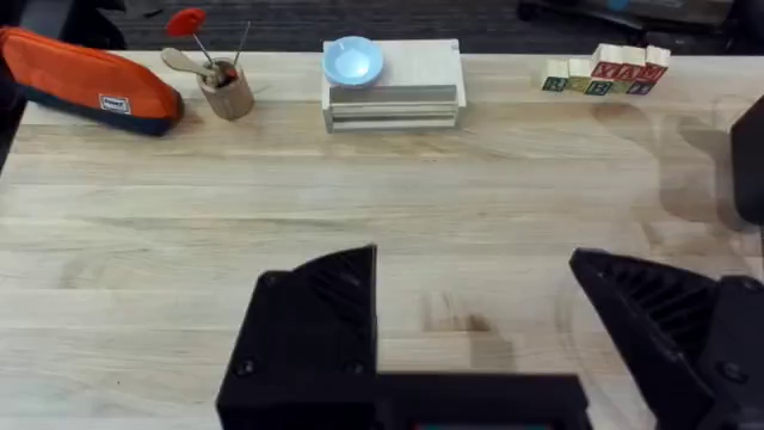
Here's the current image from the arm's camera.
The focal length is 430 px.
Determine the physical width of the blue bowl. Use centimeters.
Approximately 7.9 cm
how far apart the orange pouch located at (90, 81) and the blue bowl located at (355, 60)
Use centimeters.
Approximately 33.7 cm
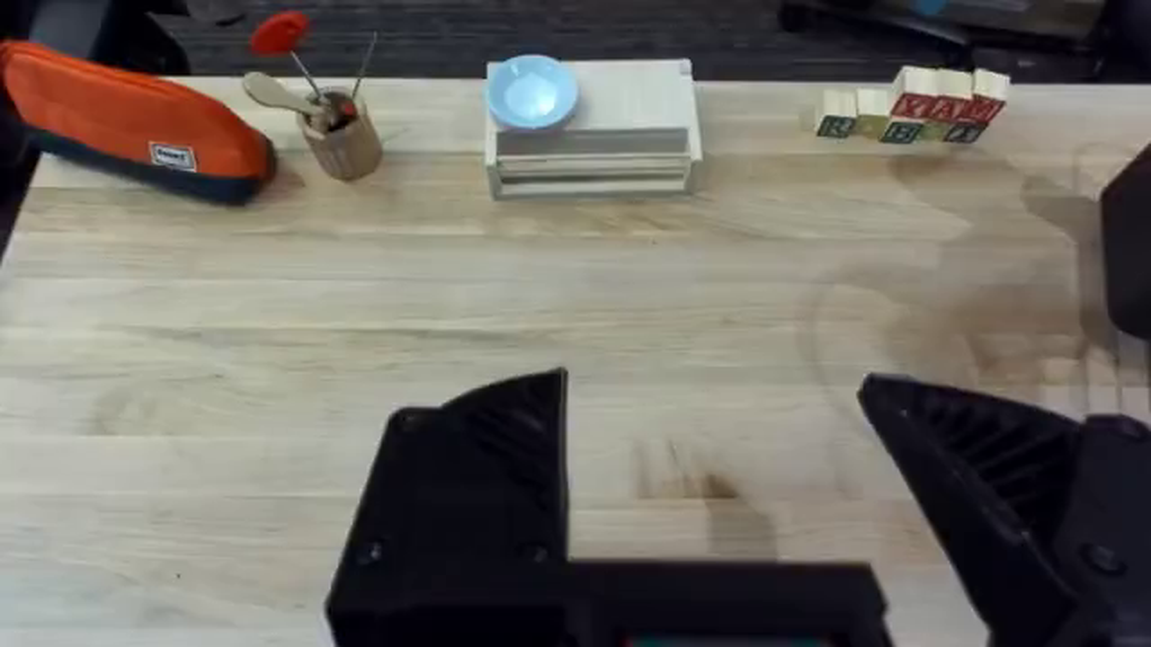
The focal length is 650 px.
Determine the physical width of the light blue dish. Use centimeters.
Approximately 7.9 cm
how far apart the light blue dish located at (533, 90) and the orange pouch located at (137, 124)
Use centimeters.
Approximately 33.5 cm
